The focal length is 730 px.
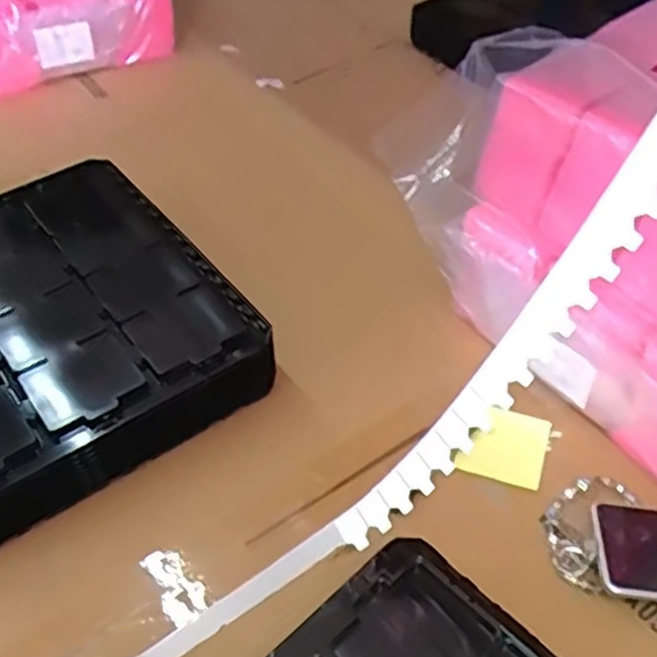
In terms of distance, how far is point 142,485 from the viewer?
0.66 metres

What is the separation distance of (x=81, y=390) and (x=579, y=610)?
45.6cm

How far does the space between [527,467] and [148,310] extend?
1.258 feet

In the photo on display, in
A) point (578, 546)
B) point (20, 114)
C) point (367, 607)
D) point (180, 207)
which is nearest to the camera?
point (367, 607)

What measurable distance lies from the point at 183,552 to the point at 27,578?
0.422ft

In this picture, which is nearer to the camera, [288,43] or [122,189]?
[122,189]

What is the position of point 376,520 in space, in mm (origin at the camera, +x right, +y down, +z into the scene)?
(33, 131, 499)

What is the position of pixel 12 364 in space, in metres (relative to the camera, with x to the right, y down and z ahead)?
(-0.294, 0.034, 0.663)

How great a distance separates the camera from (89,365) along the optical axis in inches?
26.12

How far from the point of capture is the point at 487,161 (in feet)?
2.23

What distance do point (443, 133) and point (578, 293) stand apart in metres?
0.34

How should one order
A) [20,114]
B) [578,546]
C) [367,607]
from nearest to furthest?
[367,607] < [578,546] < [20,114]

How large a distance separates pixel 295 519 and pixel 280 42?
38.25 inches

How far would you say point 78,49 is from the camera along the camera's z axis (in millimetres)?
1054

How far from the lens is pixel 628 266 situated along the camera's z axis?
23.44 inches

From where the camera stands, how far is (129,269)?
732 millimetres

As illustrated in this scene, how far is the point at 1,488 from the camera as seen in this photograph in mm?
565

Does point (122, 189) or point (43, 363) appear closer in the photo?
point (43, 363)

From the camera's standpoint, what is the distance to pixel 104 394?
0.64 m

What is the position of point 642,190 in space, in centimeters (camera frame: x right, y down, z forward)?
(15.4, -6.7, 37.5)

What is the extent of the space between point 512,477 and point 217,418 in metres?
0.28

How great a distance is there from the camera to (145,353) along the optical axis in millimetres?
677

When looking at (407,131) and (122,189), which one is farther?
(122,189)
